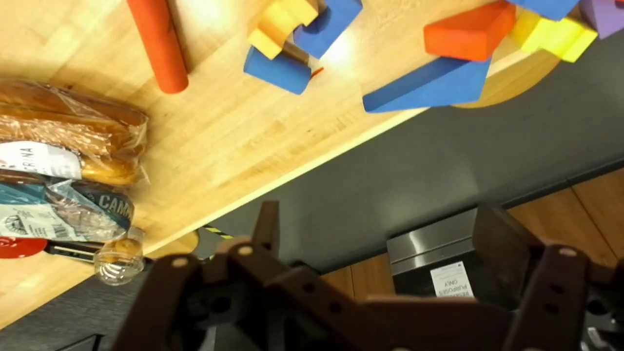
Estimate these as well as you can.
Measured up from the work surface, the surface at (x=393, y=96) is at 2.8 cm.
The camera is 40.7 cm above the work surface.
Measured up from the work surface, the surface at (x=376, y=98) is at 1.8 cm.
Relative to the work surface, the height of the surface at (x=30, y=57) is 0.0 cm.
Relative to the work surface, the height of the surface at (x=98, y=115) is 4.3 cm.
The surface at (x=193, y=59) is 0.0 cm above the work surface.
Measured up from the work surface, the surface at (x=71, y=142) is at 7.8 cm.
